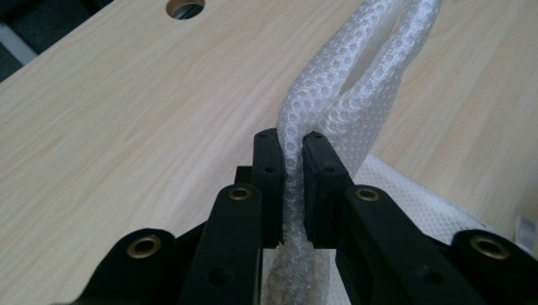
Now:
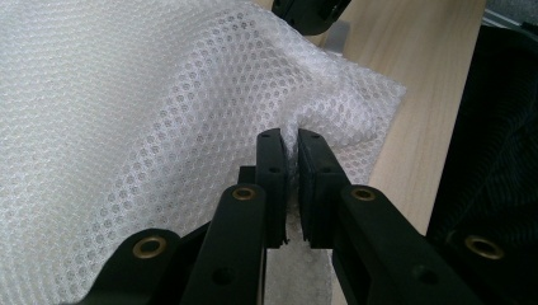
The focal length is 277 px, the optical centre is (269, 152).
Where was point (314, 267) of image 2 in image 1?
moved
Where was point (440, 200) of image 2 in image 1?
out of view
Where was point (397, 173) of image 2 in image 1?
out of view
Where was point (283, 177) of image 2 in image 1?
on the gripper
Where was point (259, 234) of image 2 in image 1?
on the gripper
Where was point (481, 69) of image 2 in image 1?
out of view
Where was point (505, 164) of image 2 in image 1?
out of view
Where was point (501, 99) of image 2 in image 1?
out of view
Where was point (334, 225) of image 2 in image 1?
on the gripper
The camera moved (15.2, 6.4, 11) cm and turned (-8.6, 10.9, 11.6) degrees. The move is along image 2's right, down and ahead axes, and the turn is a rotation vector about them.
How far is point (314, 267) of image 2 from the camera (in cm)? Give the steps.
In image 1: it moved, so can't triangulate
Depth by eye ≈ 9.8 cm
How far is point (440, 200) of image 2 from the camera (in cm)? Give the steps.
In image 1: out of view, so can't triangulate
Depth by eye ≈ 13.2 cm
